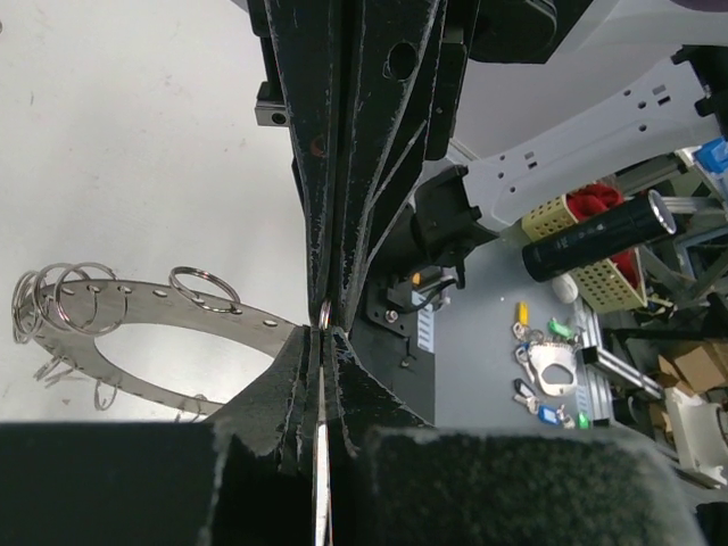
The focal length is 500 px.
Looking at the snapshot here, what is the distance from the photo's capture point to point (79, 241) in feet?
1.19

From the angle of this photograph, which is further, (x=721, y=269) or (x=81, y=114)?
(x=721, y=269)

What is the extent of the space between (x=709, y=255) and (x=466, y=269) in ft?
12.04

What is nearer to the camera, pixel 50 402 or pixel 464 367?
pixel 50 402

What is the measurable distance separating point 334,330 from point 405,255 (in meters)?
0.43

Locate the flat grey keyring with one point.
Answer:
(263,332)

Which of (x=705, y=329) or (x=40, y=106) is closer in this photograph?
(x=40, y=106)

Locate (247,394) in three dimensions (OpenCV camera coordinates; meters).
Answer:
(-0.022, 0.023, 0.092)

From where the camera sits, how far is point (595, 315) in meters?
0.96

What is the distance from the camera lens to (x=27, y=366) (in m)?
0.31

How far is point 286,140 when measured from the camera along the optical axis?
1.846ft

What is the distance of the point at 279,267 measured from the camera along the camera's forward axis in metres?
0.49

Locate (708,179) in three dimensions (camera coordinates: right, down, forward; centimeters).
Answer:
(176.0, -48.1, 265.2)

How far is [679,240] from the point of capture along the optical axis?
3560 millimetres

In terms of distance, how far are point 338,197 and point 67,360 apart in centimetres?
28.1

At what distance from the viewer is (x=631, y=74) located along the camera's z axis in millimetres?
707

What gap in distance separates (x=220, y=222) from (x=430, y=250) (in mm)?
226

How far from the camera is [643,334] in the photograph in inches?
125.31
